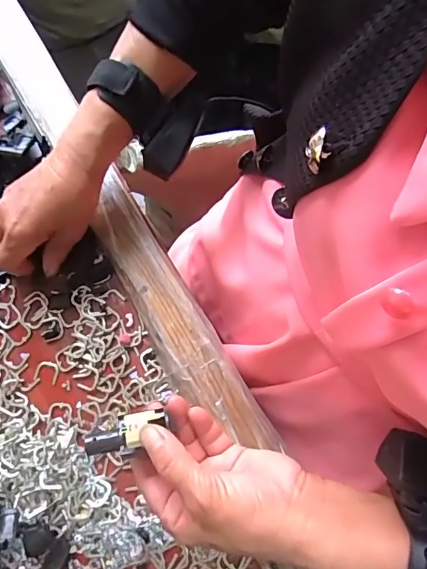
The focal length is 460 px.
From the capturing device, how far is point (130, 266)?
0.38 m

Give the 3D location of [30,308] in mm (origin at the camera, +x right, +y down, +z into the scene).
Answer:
(-157, 21, 390)

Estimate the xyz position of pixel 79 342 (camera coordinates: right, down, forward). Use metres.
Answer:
(-0.112, 0.049, 0.380)

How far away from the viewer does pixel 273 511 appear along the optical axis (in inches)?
9.55

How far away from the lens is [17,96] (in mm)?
438

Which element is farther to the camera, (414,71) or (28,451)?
(28,451)

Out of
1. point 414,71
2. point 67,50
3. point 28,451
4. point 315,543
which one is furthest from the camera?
point 67,50

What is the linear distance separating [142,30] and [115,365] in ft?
0.84

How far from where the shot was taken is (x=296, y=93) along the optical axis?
259 millimetres

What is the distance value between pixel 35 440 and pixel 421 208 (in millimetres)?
324

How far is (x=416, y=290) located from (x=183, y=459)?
0.15 metres

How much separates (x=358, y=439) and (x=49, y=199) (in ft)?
0.93

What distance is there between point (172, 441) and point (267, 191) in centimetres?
20.8

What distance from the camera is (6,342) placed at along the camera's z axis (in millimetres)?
384

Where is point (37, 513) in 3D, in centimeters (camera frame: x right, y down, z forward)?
(-13.1, 17.1, 34.1)

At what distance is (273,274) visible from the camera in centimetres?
33.1

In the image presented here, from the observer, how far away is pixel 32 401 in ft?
1.21

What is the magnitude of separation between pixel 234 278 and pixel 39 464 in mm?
210

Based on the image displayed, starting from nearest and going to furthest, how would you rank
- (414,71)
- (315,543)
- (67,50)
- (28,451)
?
(414,71) < (315,543) < (28,451) < (67,50)

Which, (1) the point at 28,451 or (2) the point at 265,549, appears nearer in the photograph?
(2) the point at 265,549

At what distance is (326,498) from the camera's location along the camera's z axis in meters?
0.26

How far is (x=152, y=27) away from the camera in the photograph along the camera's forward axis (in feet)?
1.08

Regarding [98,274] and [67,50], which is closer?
[98,274]
